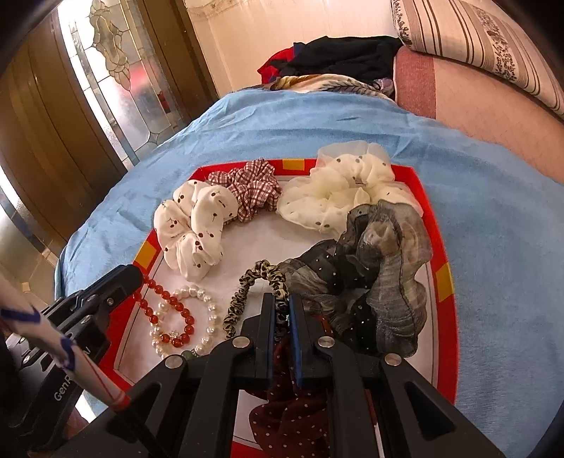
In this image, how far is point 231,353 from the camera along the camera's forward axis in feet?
0.222

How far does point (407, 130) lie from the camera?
0.298 metres

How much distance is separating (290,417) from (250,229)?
0.163 metres

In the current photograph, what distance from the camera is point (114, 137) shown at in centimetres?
59.0

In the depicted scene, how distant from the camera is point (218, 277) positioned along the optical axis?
7.00 inches

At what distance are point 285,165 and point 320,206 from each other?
89mm

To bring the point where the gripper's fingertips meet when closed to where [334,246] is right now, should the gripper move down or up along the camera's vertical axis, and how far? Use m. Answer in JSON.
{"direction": "up", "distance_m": 0.035}

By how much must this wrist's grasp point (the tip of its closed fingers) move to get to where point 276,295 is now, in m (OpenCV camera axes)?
(-0.002, -0.007, -0.008)

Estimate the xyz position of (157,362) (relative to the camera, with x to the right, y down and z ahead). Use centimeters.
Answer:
(-10.1, 9.9, 13.9)

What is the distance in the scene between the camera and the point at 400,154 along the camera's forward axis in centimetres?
25.2

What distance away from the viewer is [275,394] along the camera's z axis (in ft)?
0.292

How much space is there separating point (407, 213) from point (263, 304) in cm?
8.4

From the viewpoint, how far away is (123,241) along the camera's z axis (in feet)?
0.829

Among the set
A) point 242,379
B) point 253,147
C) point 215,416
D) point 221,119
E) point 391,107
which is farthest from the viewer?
point 221,119

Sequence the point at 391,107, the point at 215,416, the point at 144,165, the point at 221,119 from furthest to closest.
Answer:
the point at 221,119, the point at 144,165, the point at 391,107, the point at 215,416

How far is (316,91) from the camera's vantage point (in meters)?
0.449

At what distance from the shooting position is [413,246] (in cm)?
8.5

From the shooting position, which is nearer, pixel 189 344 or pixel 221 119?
pixel 189 344

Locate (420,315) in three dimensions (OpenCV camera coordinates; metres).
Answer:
(0.064, 0.032, 0.079)

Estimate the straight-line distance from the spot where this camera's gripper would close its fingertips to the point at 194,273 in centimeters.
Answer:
8.1

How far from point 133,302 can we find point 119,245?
127 mm

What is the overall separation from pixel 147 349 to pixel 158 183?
293 mm

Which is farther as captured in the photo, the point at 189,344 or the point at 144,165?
the point at 144,165

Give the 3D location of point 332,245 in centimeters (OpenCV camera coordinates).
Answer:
(3.5, 0.2, 13.8)

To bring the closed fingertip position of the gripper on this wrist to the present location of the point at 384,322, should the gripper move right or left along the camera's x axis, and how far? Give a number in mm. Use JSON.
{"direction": "right", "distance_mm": 48}

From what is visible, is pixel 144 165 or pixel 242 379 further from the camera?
pixel 144 165

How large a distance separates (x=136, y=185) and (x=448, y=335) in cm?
51.1
